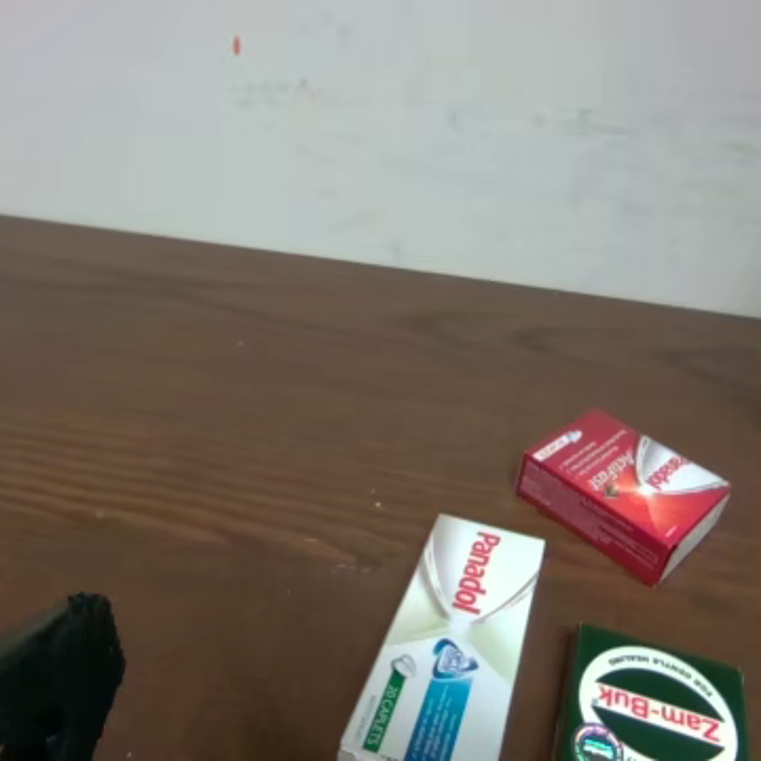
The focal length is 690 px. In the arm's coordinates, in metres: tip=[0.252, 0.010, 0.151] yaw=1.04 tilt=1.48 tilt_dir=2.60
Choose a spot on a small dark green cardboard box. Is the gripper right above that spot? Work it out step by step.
Small dark green cardboard box: at (656, 709)
Going straight down, the gripper lands: below the picture
Gap right in the picture ≈ 0.102 m
Gap up in the picture ≈ 0.085 m
Picture right, in the arm's axes = (cos(yaw), sin(yaw)) = (cos(1.04), sin(1.04)) = (0.506, 0.862)
Picture up, in the arm's axes = (-sin(yaw), cos(yaw)) = (-0.862, 0.506)
Move = gap right × picture right + gap up × picture up = 0.102 × (0.506, 0.862) + 0.085 × (-0.862, 0.506) = (-0.022, 0.131) m
Goal = tip + move = (0.252, 0.010) + (-0.022, 0.131) = (0.230, 0.141) m
Length of the move = √((-0.022)² + 0.131²) = 0.133 m
Lined up (within 0.02 m)? 0.133 ≥ 0.02, so no
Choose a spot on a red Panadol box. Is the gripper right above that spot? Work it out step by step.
Red Panadol box: at (603, 476)
Going straight down, the gripper lands: below the picture
Gap right in the picture ≈ 0.106 m
Gap up in the picture ≈ 0.208 m
Picture right, in the arm's axes = (cos(yaw), sin(yaw)) = (cos(1.04), sin(1.04)) = (0.506, 0.862)
Picture up, in the arm's axes = (-sin(yaw), cos(yaw)) = (-0.862, 0.506)
Move = gap right × picture right + gap up × picture up = 0.106 × (0.506, 0.862) + 0.208 × (-0.862, 0.506) = (-0.126, 0.197) m
Goal = tip + move = (0.252, 0.010) + (-0.126, 0.197) = (0.126, 0.207) m
Length of the move = √((-0.126)² + 0.197²) = 0.234 m
Lined up (within 0.02 m)? 0.234 ≥ 0.02, so no
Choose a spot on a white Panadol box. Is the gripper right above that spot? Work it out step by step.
White Panadol box: at (430, 717)
Going straight down, the gripper lands: below the picture
Gap right in the picture ≈ 0.020 m
Gap up in the picture ≈ 0.074 m
Picture right, in the arm's axes = (cos(yaw), sin(yaw)) = (cos(1.04), sin(1.04)) = (0.506, 0.862)
Picture up, in the arm's axes = (-sin(yaw), cos(yaw)) = (-0.862, 0.506)
Move = gap right × picture right + gap up × picture up = 0.020 × (0.506, 0.862) + 0.074 × (-0.862, 0.506) = (-0.054, 0.055) m
Goal = tip + move = (0.252, 0.010) + (-0.054, 0.055) = (0.198, 0.065) m
Length of the move = √((-0.054)² + 0.055²) = 0.077 m
Lined up (within 0.02 m)? 0.077 ≥ 0.02, so no
